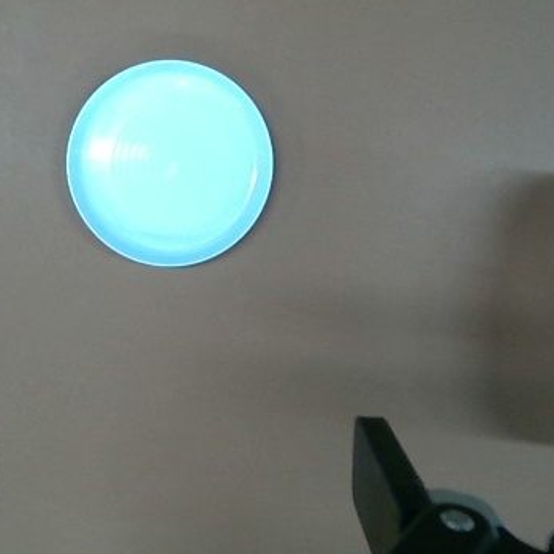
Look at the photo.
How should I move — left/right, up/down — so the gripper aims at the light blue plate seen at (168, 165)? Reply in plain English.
Translate 1.1 inches to the left and 3.0 inches up.
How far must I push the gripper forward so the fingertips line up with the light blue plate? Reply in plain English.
Around 16.1 inches to go.
